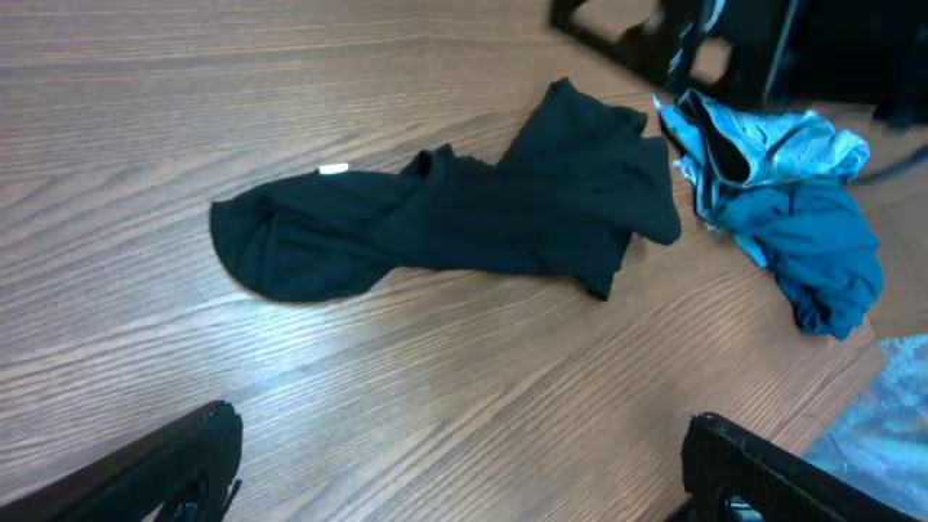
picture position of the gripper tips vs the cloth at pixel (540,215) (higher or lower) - lower
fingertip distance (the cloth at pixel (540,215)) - 40.7 centimetres
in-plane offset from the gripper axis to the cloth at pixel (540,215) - right by 7.6 centimetres and down by 9.9 centimetres
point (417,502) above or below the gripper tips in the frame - below
